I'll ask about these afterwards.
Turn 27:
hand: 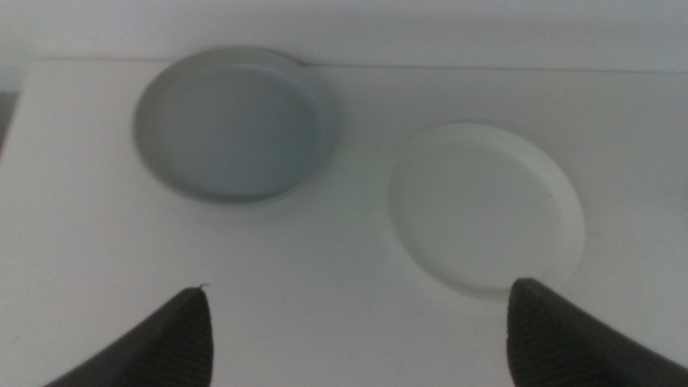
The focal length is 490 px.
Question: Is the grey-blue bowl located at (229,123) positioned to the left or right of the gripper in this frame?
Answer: left

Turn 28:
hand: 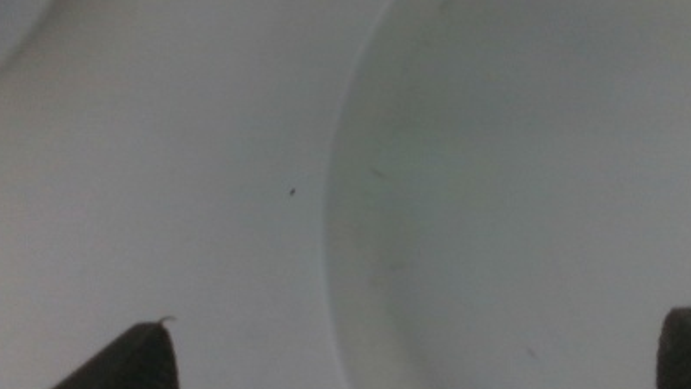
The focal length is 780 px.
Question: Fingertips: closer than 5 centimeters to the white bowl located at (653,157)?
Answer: nope

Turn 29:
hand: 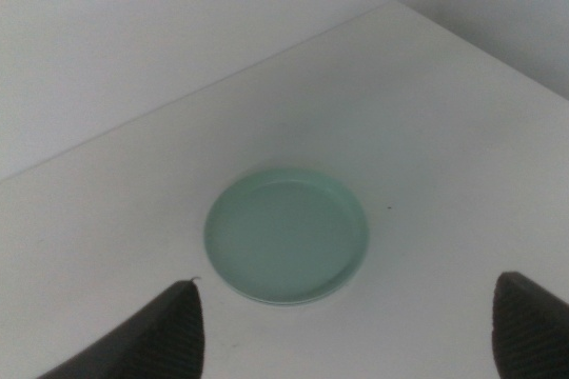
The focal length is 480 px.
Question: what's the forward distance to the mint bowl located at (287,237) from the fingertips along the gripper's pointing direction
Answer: 39.4 centimeters

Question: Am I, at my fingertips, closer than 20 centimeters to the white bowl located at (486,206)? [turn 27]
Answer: nope

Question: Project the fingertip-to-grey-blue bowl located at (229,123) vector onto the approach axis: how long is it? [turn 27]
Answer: 37.9 centimeters

